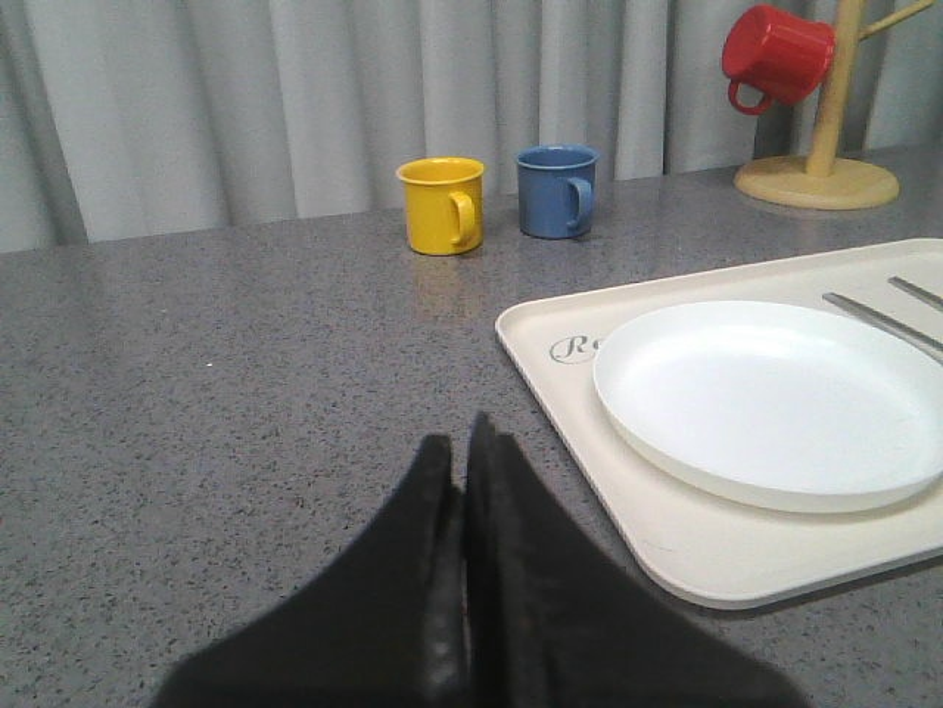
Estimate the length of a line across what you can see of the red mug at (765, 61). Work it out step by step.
True size: about 9.5 cm
Edge pixels: (723, 48), (821, 80)
Size in the image = sqrt((821 - 723)^2 + (80 - 48)^2) = 103 px
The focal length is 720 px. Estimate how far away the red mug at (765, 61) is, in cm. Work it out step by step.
Depth = focal length * true size / size in the image = 720 * 9.5 / 103 = 66.4 cm
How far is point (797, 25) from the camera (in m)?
0.641
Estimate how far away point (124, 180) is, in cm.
68.5
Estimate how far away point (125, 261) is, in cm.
65.8
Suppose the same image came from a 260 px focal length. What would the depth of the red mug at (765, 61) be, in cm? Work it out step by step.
Depth = focal length * true size / size in the image = 260 * 9.5 / 103 = 24.0 cm
